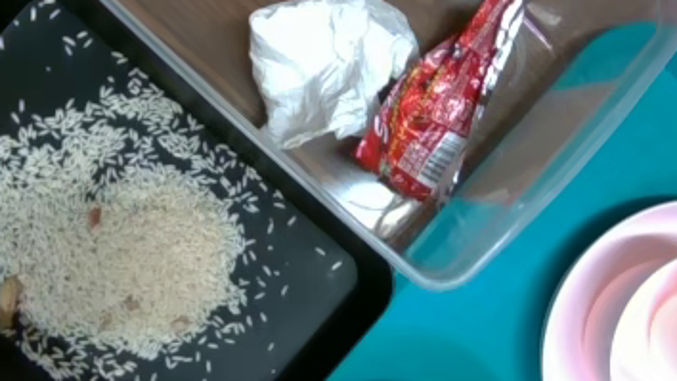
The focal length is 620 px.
Operator: Tell me how far into the scene the spot at (x=50, y=43) sits, measured from the camera.
Robot: 33.7 centimeters.
Operator: What's the camera's distance to the spot at (x=339, y=372)?
Robot: 36.6 centimeters.
Operator: From where this photo was taken, how far away is the spot at (x=626, y=345)?
Robot: 37.3 centimeters.
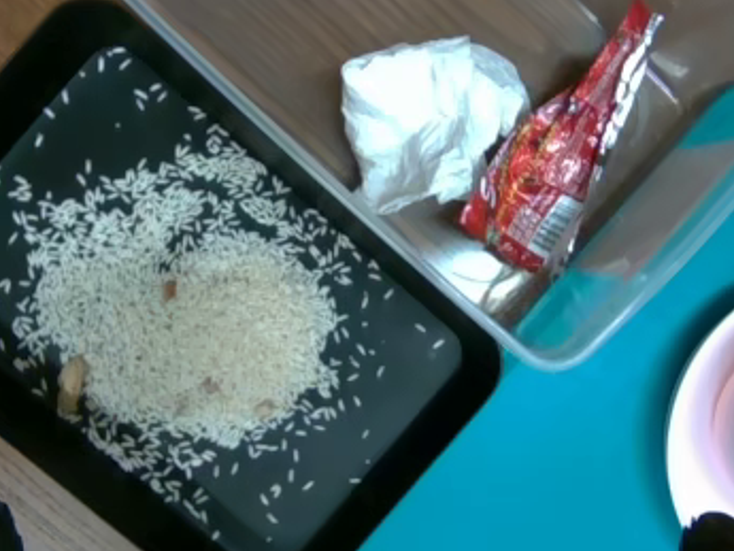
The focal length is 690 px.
Operator: Tell me how far into the scene the spot at (x=686, y=456) sits, measured from the camera.
Robot: 35.7 centimeters.
Operator: What's the camera's distance to the spot at (x=558, y=107)?
Robot: 32.8 centimeters.
Operator: From where this photo was taken, how far away is the spot at (x=303, y=226)?
Robot: 35.9 centimeters.
